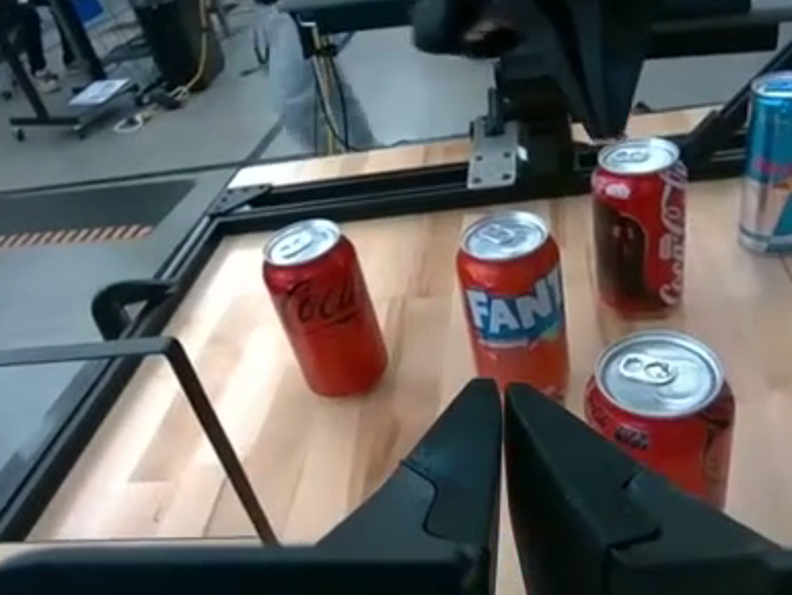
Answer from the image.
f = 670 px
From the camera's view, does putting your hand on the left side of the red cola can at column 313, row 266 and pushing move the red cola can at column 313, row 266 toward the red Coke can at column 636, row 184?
yes
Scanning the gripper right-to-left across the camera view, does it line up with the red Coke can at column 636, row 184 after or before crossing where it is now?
before
